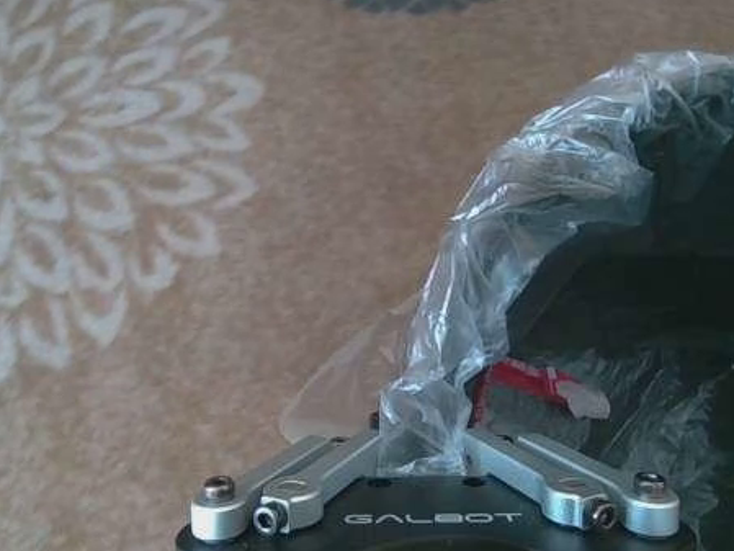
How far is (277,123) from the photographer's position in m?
0.559

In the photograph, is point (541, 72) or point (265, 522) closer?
point (265, 522)

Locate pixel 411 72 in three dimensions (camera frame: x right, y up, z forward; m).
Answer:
(0.041, 0.186, 0.589)

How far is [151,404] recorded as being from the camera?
0.466 metres

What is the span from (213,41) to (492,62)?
0.847ft

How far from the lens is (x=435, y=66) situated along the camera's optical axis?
594 millimetres

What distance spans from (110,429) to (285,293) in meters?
0.158

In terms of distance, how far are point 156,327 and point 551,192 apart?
0.386m

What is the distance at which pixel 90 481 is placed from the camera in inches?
17.51

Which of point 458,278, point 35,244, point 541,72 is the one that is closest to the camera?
point 458,278

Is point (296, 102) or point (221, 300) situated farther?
point (296, 102)

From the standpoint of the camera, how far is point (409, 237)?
20.87 inches

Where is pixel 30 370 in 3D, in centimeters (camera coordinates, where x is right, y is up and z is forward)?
(-24.4, -6.9, 46.8)

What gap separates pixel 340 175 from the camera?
54.6 cm

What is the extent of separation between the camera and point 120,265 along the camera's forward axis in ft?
1.647

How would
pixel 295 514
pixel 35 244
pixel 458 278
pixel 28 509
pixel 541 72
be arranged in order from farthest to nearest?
pixel 541 72 → pixel 35 244 → pixel 28 509 → pixel 458 278 → pixel 295 514

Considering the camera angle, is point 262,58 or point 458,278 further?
point 262,58

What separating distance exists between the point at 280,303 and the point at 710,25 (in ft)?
1.685

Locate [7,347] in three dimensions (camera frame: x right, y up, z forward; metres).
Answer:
(-0.263, -0.053, 0.473)

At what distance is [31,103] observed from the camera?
54.7 centimetres

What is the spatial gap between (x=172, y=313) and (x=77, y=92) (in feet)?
0.723

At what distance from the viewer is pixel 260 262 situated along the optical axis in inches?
20.17

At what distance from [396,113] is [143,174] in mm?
222
